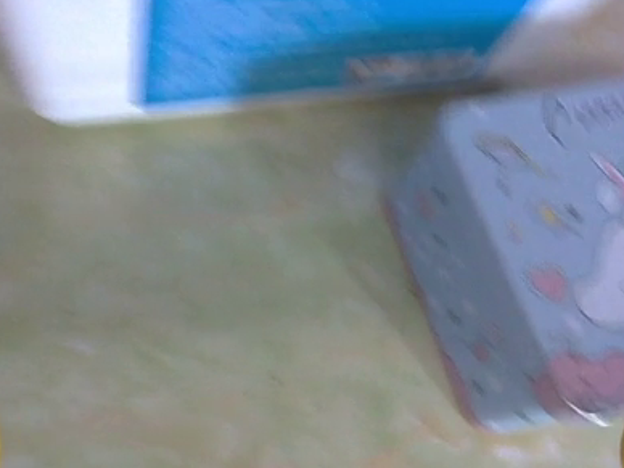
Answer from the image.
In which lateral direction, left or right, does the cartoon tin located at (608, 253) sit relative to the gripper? right
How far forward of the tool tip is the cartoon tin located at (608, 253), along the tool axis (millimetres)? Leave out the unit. 136
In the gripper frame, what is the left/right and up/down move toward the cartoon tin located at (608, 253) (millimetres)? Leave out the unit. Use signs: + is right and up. 117, -70
